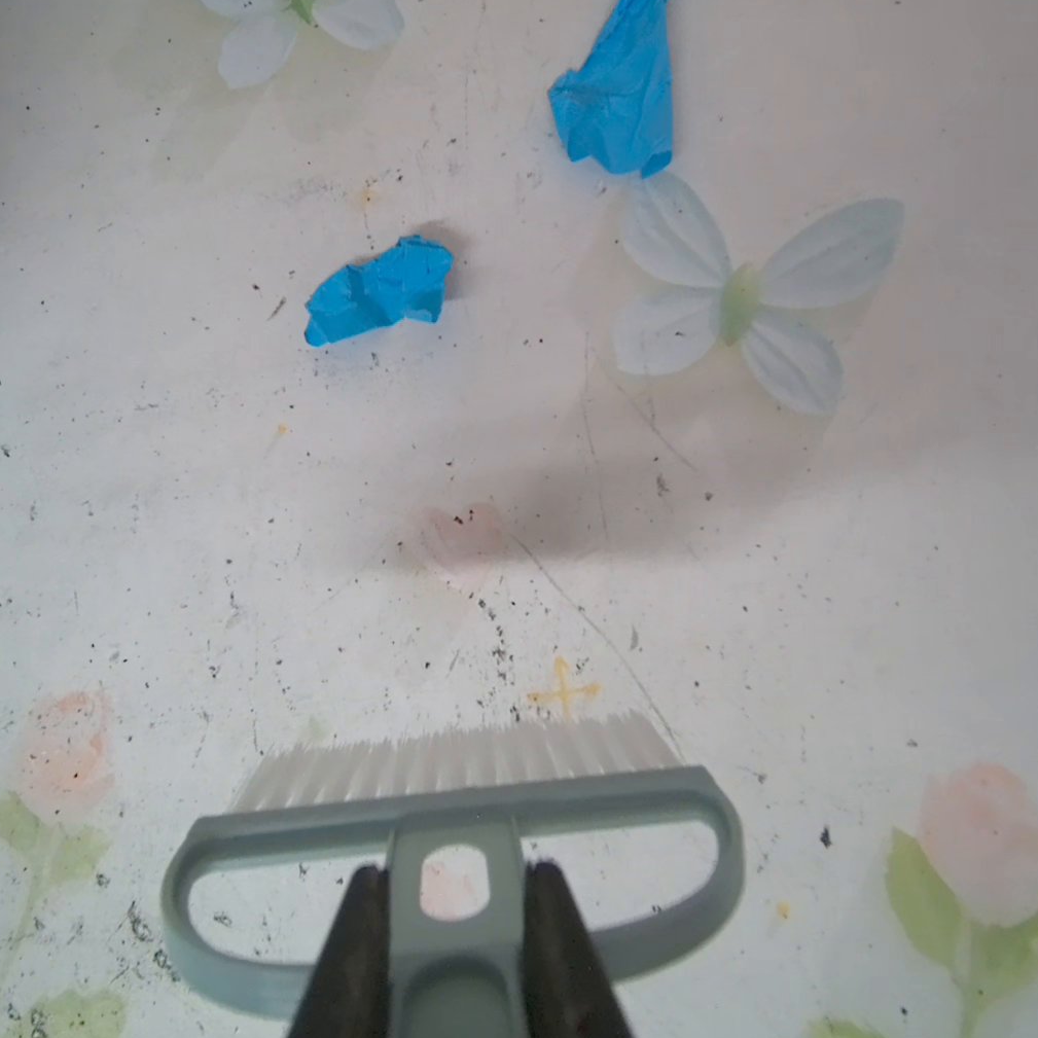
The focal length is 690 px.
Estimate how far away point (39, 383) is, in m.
0.307
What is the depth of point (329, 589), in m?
0.272
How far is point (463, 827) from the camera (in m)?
0.097
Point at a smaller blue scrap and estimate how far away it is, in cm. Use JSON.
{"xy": [378, 291], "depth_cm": 28.2}
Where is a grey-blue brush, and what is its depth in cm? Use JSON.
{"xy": [378, 819], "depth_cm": 10.5}
